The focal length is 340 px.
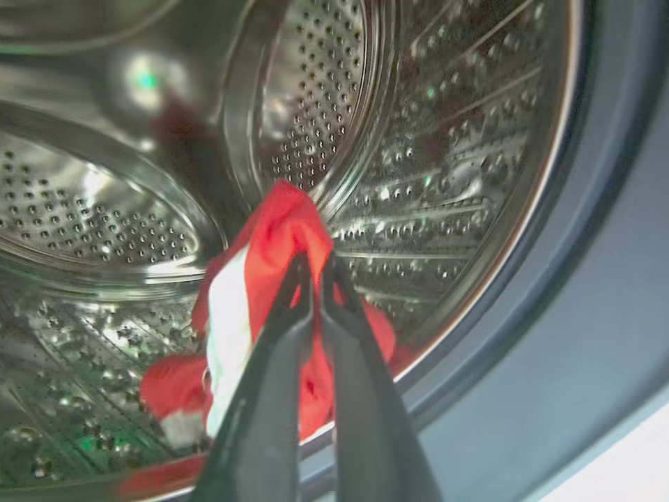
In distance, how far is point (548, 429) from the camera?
17.4 cm

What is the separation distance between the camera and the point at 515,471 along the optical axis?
178 millimetres

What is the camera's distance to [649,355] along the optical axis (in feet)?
0.463

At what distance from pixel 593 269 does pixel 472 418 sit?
10.7 centimetres

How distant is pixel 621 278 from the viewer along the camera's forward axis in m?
0.148

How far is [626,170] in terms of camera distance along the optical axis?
0.451 feet

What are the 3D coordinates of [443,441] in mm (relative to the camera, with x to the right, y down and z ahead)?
(65, 114, 208)

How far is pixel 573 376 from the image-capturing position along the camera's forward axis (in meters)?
0.170

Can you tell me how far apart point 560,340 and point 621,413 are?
3.8 centimetres

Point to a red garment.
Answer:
[270, 278]

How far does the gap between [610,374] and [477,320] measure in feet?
0.257

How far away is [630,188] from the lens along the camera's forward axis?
0.137m

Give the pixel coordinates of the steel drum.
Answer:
(55, 210)

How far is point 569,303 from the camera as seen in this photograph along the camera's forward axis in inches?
6.78

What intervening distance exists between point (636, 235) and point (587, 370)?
6.8 centimetres

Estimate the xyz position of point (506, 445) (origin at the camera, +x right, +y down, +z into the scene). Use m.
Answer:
(0.092, 0.104, 0.185)
